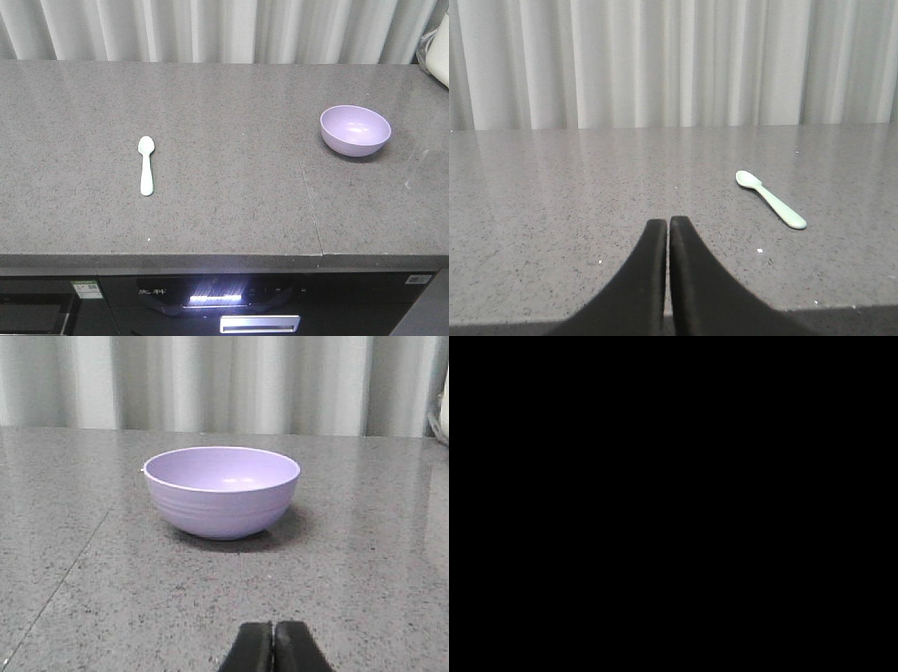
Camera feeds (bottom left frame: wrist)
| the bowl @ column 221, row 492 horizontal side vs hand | Left. |
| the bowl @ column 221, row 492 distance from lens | 43.1 centimetres. |
